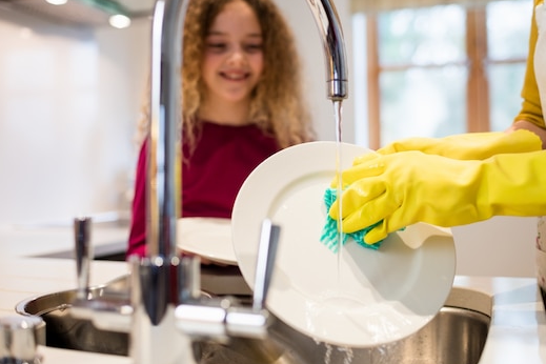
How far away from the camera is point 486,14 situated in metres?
3.73

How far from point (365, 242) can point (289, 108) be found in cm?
98

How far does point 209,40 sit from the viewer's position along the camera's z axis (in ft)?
5.00

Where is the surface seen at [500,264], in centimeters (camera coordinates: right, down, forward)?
(55, 20, 138)

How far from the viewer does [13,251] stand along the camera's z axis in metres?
1.43

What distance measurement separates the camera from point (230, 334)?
1.29 feet

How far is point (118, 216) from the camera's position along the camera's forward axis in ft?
8.16

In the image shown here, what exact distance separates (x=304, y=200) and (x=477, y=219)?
24cm

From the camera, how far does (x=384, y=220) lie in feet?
2.22

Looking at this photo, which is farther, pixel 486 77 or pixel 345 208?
pixel 486 77

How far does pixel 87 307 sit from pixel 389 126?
365 cm

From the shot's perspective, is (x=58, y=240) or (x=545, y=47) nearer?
(x=545, y=47)

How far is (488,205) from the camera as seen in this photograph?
624 millimetres

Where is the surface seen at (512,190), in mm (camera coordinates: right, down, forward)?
(255, 9, 605)

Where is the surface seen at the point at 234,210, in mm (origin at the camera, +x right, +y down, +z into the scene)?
(-51, 38, 749)

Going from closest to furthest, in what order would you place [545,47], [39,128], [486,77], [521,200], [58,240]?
1. [521,200]
2. [545,47]
3. [58,240]
4. [39,128]
5. [486,77]

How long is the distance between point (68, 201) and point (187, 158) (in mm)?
1026

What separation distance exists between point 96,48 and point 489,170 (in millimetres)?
2131

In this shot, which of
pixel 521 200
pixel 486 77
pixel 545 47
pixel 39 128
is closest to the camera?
pixel 521 200

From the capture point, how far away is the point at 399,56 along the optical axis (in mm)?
3917

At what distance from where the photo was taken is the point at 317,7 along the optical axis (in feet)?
1.83

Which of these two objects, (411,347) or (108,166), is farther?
(108,166)

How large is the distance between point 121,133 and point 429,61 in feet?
7.27
